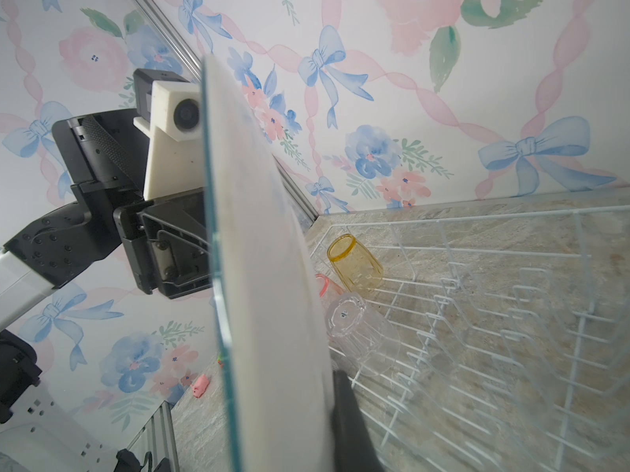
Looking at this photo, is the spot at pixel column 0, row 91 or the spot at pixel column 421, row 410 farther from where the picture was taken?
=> the spot at pixel column 0, row 91
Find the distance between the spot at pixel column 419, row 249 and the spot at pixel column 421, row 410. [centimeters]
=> about 27.5 centimeters
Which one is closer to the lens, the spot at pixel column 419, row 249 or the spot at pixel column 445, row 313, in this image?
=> the spot at pixel column 445, row 313
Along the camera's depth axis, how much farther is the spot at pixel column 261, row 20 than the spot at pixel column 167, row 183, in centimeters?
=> about 36.7 centimeters
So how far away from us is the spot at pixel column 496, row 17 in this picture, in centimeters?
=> about 34.3 centimeters
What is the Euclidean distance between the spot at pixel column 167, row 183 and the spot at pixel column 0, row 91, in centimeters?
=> about 72.3 centimeters
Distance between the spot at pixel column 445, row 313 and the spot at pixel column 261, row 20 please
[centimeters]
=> about 64.7 centimeters
